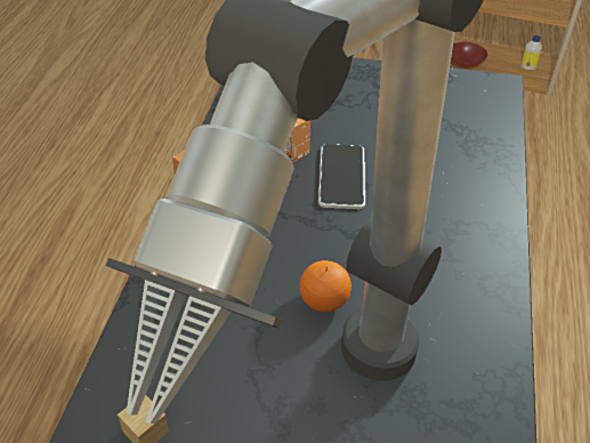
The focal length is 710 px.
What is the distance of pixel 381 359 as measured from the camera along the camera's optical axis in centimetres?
83.7

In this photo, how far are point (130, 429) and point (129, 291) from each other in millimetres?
225

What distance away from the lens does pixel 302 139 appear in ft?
3.667

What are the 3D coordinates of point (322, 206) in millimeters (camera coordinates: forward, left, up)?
(1060, -41, 23)

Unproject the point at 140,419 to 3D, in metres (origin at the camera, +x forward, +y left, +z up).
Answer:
(0.770, 0.169, -0.218)

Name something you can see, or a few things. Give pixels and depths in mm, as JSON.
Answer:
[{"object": "phone", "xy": [341, 177], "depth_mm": 1098}, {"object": "block", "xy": [142, 429], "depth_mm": 762}]

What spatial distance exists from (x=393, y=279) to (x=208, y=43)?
1.167 feet

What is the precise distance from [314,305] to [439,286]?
0.594ft

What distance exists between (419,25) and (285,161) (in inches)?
5.97

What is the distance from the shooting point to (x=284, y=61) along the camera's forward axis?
1.454ft

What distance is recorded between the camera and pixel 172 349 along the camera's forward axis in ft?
1.434

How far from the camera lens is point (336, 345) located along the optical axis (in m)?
0.891

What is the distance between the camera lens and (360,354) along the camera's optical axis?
33.09 inches

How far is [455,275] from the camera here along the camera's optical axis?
3.197 feet

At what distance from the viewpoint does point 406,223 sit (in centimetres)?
68.0
